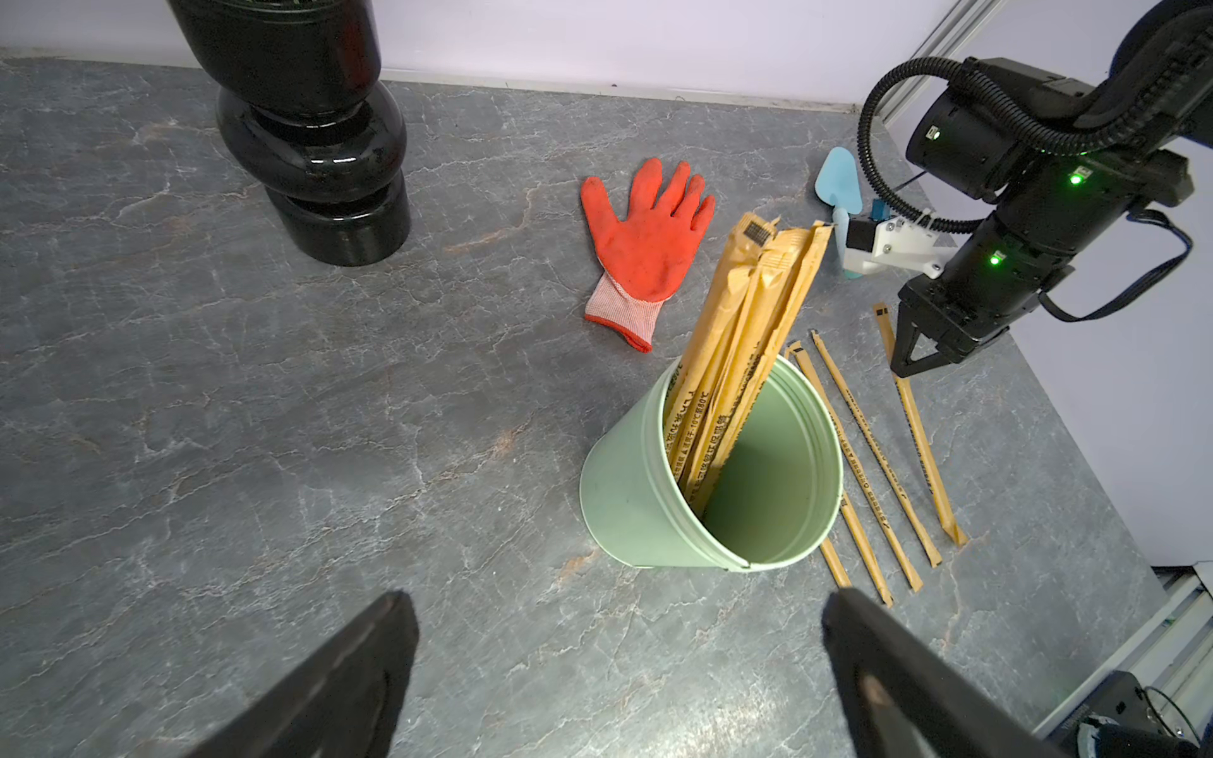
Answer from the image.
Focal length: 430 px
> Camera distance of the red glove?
42.0 cm
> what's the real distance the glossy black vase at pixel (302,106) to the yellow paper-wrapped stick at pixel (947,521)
59.8 cm
